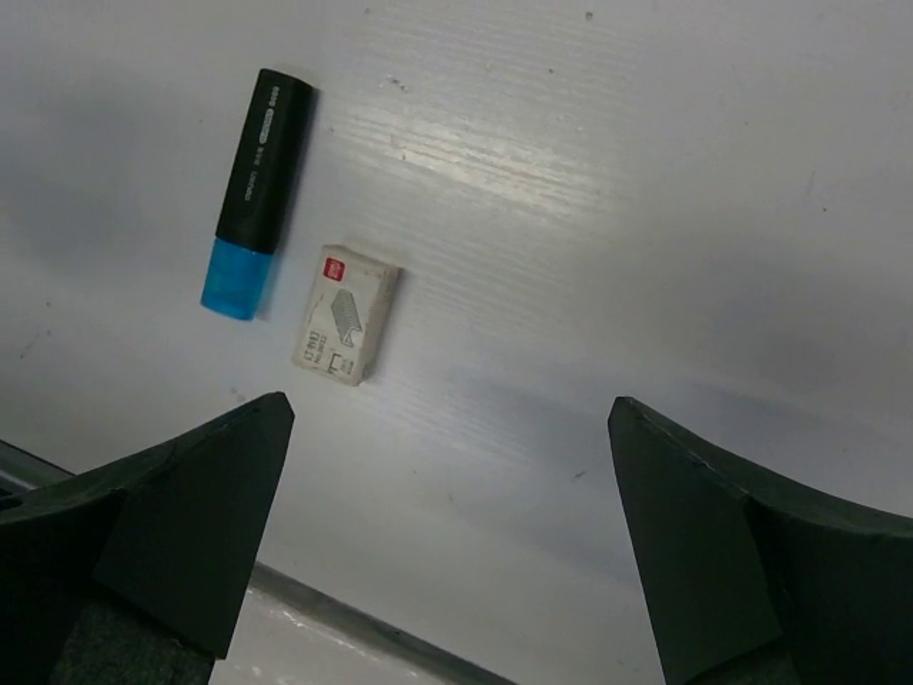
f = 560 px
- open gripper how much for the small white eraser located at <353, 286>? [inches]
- 1.3 inches
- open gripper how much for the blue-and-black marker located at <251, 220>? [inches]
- 1.0 inches
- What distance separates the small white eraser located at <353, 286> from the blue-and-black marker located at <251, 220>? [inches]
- 2.1 inches
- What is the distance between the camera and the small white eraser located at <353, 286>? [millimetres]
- 229 millimetres
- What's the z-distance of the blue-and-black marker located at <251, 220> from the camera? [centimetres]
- 23.6 centimetres
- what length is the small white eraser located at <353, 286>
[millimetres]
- 53 millimetres
